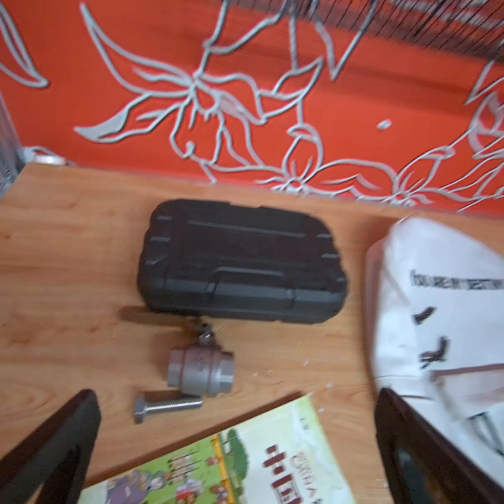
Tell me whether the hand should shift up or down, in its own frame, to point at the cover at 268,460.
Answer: Down.
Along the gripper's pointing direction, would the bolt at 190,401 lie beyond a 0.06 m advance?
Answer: Yes
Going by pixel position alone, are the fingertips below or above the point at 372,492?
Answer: Above.
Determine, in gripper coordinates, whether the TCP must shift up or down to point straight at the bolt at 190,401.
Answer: Down.
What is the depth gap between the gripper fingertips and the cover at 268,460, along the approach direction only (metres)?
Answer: 0.089 m forward.
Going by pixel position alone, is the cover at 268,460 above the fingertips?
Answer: No.
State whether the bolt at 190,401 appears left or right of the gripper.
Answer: Left.
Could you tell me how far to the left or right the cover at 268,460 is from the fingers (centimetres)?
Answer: 3.3 cm right.
